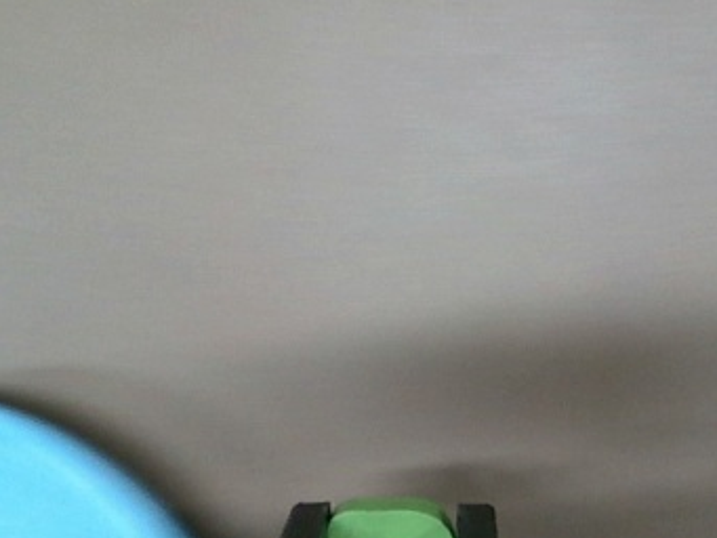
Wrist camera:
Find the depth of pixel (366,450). ~22.0 cm
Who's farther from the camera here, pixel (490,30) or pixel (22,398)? Pixel (22,398)
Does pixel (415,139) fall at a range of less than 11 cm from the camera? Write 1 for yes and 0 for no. 0
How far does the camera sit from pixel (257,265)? ~22.6 cm
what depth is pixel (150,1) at ~23.1 cm
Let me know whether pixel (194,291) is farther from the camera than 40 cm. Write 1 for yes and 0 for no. 0
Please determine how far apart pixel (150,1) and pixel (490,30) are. ~9.6 cm
